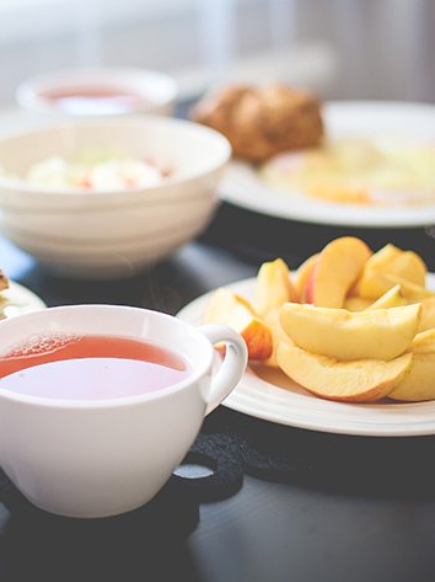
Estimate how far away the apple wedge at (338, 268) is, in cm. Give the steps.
Opposite edges: (354, 237), (316, 306)
True size ≈ 3.8 cm
Size in pixels = √((354 - 316)² + (306 - 237)²) = 79 px
Focal length ≈ 1390 px
Depth = focal length × true size / size in pixels = 1390 × 3.8 / 79 = 66.9 cm
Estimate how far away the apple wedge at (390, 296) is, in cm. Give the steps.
Opposite edges: (367, 308), (406, 300)
True size ≈ 1.8 cm
Size in pixels = √((406 - 367)² + (308 - 300)²) = 40 px
Depth = focal length × true size / size in pixels = 1390 × 1.8 / 40 = 62.5 cm
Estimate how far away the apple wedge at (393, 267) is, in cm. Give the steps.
Opposite edges: (370, 257), (427, 272)
True size ≈ 2.8 cm
Size in pixels = √((427 - 370)² + (272 - 257)²) = 59 px
Depth = focal length × true size / size in pixels = 1390 × 2.8 / 59 = 66.0 cm
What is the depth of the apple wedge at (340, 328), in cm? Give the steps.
Opposite edges: (281, 328), (419, 328)
True size ≈ 6.0 cm
Size in pixels = 419 - 281 = 138 px
Depth = focal length × true size / size in pixels = 1390 × 6.0 / 138 = 60.4 cm
